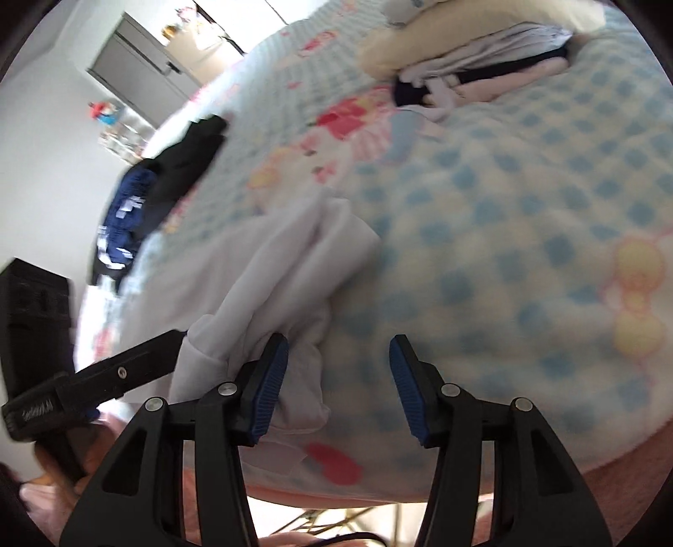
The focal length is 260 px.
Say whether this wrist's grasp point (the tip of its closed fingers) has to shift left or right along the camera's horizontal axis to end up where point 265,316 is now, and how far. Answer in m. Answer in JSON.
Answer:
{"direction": "left", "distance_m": 0.033}

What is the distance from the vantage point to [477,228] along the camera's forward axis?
0.110 meters

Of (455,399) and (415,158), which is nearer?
(455,399)

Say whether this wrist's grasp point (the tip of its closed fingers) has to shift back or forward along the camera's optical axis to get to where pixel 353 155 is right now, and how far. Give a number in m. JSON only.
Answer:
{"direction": "forward", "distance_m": 0.075}

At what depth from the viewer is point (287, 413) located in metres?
0.118

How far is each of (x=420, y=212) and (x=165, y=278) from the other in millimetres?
276

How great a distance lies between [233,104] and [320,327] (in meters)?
0.742

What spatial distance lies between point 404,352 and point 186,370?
90 mm

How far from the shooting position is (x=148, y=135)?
6.671ft

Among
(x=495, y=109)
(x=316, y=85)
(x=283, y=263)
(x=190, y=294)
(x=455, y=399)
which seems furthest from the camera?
(x=316, y=85)

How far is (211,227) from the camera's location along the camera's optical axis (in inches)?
11.27

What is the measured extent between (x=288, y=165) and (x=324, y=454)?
0.268 m

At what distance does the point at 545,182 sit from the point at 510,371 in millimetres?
99

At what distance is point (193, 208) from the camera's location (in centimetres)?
36.0

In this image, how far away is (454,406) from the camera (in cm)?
6.7

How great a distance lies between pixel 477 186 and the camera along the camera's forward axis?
0.383 feet

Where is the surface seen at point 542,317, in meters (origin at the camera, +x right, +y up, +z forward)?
(0.090, -0.018, 0.084)

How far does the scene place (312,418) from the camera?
122mm

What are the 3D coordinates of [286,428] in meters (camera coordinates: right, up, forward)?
(-0.025, -0.082, 0.118)

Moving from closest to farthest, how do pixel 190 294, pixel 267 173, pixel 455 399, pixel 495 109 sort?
pixel 455 399, pixel 495 109, pixel 190 294, pixel 267 173

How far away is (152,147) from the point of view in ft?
3.456

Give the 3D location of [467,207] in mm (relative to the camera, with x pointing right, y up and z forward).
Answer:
(68, 34, 117)

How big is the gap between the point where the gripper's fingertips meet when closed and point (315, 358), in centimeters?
1.7

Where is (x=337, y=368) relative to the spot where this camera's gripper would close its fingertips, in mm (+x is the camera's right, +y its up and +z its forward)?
(1, -15, 8)

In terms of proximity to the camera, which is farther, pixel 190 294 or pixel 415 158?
pixel 190 294

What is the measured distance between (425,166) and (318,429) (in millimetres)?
171

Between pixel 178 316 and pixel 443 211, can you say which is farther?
pixel 178 316
